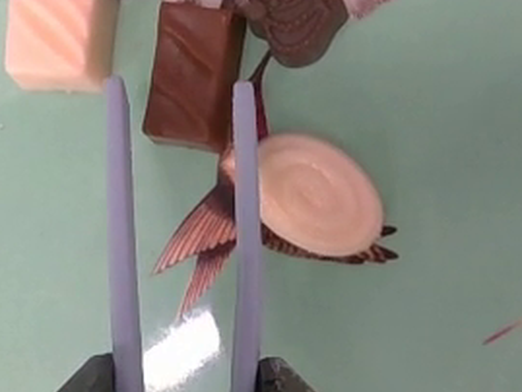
Operator: Does a 0.01 m opening suffice to grasp the chocolate at pixel x=198, y=47 across its width?
a. Yes b. No
Robot: b
Operator: Roughly how long would you say the chocolate at pixel x=198, y=47 is?
a. 0.03 m b. 0.02 m
Robot: a
Operator: i need the depth for the chocolate at pixel x=198, y=47
a. 0.18 m b. 0.36 m
Robot: a
